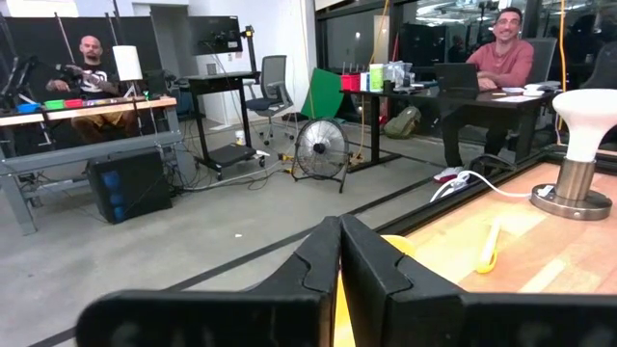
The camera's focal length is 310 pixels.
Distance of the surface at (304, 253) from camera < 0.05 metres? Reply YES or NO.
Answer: NO
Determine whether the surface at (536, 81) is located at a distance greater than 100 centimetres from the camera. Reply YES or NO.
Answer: YES
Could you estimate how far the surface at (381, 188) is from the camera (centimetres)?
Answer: 264.6 centimetres
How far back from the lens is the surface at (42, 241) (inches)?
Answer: 83.6 inches
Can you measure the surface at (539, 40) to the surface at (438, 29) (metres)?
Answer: 1.398 metres
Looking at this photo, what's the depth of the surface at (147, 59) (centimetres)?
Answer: 254.0 centimetres
